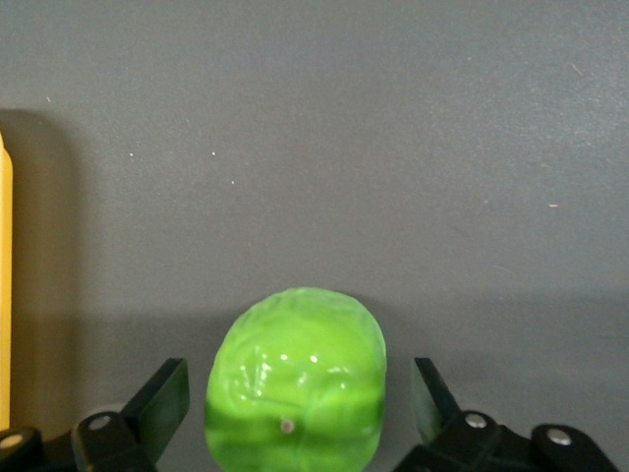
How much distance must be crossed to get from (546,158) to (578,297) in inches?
2.67

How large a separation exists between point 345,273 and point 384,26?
12.3 cm

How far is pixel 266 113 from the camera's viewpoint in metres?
0.189

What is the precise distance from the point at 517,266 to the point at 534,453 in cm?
10.3

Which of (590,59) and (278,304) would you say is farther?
(590,59)

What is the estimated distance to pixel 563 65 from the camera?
179 millimetres

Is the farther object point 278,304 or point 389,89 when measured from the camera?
point 389,89

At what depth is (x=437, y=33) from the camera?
7.22 inches

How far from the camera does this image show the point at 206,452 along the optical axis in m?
0.192

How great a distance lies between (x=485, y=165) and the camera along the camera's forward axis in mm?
182

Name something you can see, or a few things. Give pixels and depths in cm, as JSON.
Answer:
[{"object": "glossy green apple", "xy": [296, 387], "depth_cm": 11.9}]

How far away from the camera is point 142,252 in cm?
19.4

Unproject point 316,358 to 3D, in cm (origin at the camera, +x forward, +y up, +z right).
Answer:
(12.2, -3.9, 0.0)

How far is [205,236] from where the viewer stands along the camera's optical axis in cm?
19.2

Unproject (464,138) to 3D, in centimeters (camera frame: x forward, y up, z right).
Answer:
(18.3, 4.8, 7.1)

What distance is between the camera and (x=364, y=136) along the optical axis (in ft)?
0.610

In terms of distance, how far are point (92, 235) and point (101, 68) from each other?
0.284 feet

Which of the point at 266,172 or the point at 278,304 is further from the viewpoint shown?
the point at 266,172
